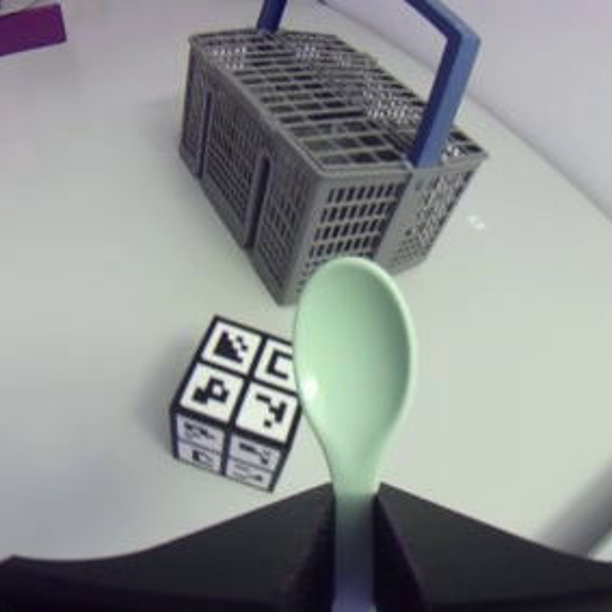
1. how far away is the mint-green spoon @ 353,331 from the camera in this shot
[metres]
0.103
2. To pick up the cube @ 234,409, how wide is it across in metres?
0.059
